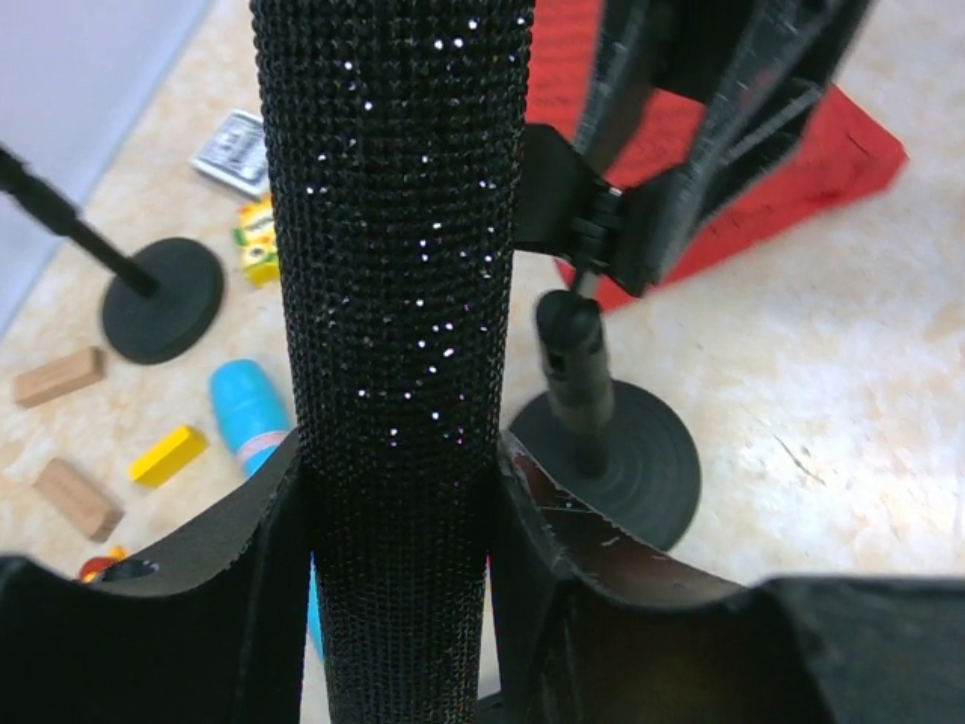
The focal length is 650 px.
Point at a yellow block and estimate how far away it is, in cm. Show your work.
Pixel: (180, 448)
Opposite edges: (136, 482), (199, 432)
Span in the image = √((199 − 136)² + (482 − 432)²) = 80 px
Real span ≈ 5.3 cm
Depth = focal length × real span ÷ span in the image = 650 × 5.3 ÷ 80 = 43.1 cm
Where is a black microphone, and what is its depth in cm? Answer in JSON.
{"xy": [392, 76], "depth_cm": 7.9}
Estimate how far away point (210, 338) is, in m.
0.496
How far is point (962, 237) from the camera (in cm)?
35.7
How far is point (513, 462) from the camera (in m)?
0.120
